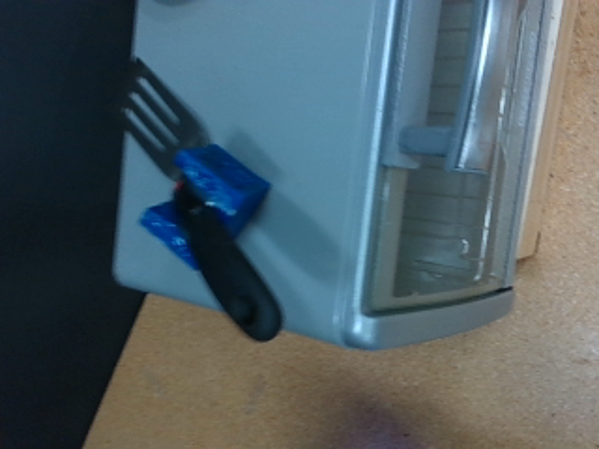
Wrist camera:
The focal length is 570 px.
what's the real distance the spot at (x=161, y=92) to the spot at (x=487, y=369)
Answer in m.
It's about 0.350 m.
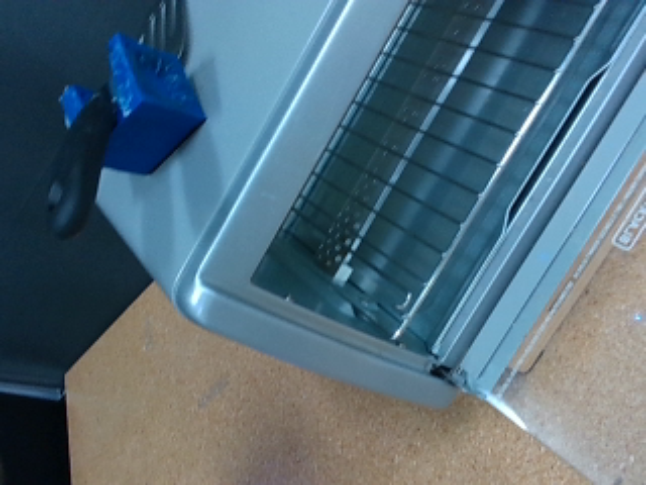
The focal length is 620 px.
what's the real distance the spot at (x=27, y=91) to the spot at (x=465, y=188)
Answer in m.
It's about 0.426 m.
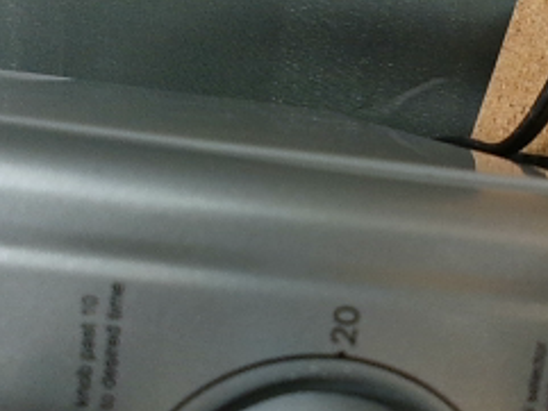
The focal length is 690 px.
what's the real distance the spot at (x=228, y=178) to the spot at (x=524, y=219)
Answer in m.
It's about 0.032 m.
